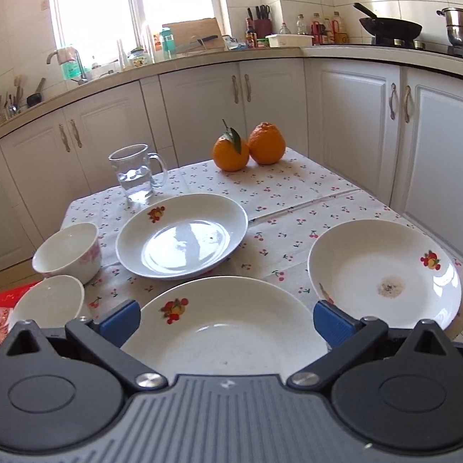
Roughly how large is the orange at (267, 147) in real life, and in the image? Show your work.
Actual span ≈ 8.7 cm
Edge pixels: (255, 127), (276, 162)
Span in pixels = √((276 − 255)² + (162 − 127)²) = 41 px
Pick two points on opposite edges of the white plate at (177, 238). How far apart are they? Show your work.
Actual span ≈ 17.7 cm
Edge pixels: (116, 250), (247, 223)
Span in pixels = √((247 − 116)² + (250 − 223)²) = 134 px
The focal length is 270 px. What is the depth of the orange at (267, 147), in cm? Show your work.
Distance from the camera = focal length × actual span ÷ span in pixels = 270 × 8.7 ÷ 41 = 57.3 cm
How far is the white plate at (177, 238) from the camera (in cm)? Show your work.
Distance from the camera = focal length × actual span ÷ span in pixels = 270 × 17.7 ÷ 134 = 35.7 cm
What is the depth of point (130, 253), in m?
0.344
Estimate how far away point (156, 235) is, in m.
0.394
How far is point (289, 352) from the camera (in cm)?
21.4
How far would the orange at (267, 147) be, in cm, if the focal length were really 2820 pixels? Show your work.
Distance from the camera = focal length × actual span ÷ span in pixels = 2820 × 8.7 ÷ 41 = 598.4 cm
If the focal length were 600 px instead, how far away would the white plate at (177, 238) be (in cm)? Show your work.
Distance from the camera = focal length × actual span ÷ span in pixels = 600 × 17.7 ÷ 134 = 79.3 cm
